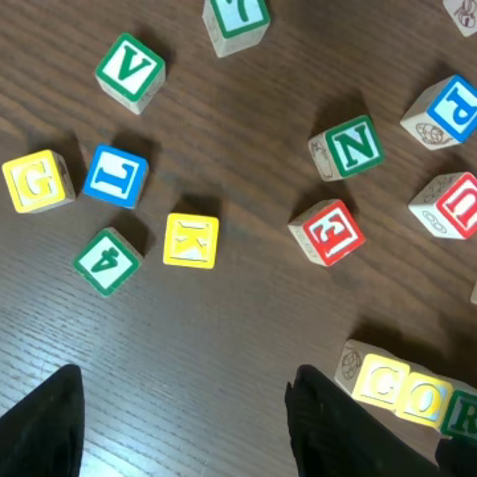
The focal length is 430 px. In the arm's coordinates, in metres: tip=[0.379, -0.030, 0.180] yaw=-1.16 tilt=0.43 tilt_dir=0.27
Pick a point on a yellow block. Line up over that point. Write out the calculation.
Yellow block: pixel (190, 229)
Going straight down, the gripper lands at: (164, 281)
Error right in the image ≈ 0.014 m
Error up in the image ≈ 0.034 m
Image right, in the arm's axes = (cos(yaw), sin(yaw)) = (cos(-1.16), sin(-1.16)) = (0.399, -0.917)
Image up, in the arm's axes = (-sin(yaw), cos(yaw)) = (0.917, 0.399)
Move = error right * image right + error up * image up = 0.014 * (0.399, -0.917) + 0.034 * (0.917, 0.399) = (0.037, 0.001) m
New position = tip + move = (0.379, -0.030) + (0.037, 0.001) = (0.416, -0.029) m
Distance to move = sqrt(0.037^2 + 0.001^2) = 0.037 m
Lined up to begin with (within 0.02 m)? 0.037 >= 0.02, so no
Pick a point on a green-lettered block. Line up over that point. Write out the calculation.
Green-lettered block: pixel (107, 263)
Going straight down, the gripper lands at: (164, 281)
Error right in the image ≈ -0.033 m
Error up in the image ≈ 0.014 m
Image right, in the arm's axes = (cos(yaw), sin(yaw)) = (cos(-1.16), sin(-1.16)) = (0.399, -0.917)
Image up, in the arm's axes = (-sin(yaw), cos(yaw)) = (0.917, 0.399)
Move = error right * image right + error up * image up = -0.033 * (0.399, -0.917) + 0.014 * (0.917, 0.399) = (0.000, 0.036) m
New position = tip + move = (0.379, -0.030) + (0.000, 0.036) = (0.379, 0.006) m
Distance to move = sqrt(0.000^2 + 0.036^2) = 0.036 m
Lined up to begin with (within 0.02 m)? 0.036 >= 0.02, so no
